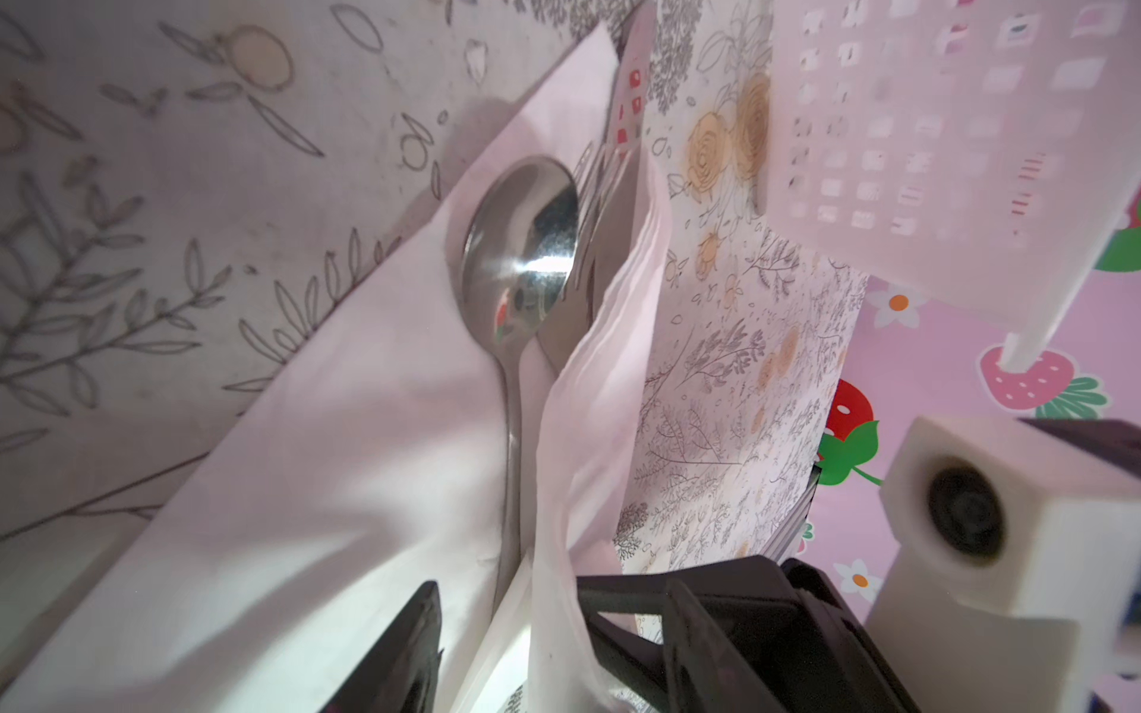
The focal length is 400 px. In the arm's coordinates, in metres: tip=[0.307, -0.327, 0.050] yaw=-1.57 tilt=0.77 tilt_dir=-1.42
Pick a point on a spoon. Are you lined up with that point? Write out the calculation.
Spoon: pixel (517, 263)
Where the gripper would land, going straight down: (462, 522)
Offset right in the image ≈ 0.017 m
Offset up in the image ≈ 0.070 m
Image right, in the arm's axes = (cos(yaw), sin(yaw)) = (cos(-1.57), sin(-1.57)) = (0.001, -1.000)
Image up, in the arm's axes = (-sin(yaw), cos(yaw)) = (1.000, 0.001)
Move = offset right × image right + offset up × image up = 0.017 × (0.001, -1.000) + 0.070 × (1.000, 0.001) = (0.070, -0.017) m
Goal = tip + move = (0.307, -0.327) + (0.070, -0.017) = (0.377, -0.344) m
Distance to move = √(0.070² + (-0.017)²) = 0.072 m
Lined up (within 0.02 m)? 0.072 ≥ 0.02, so no
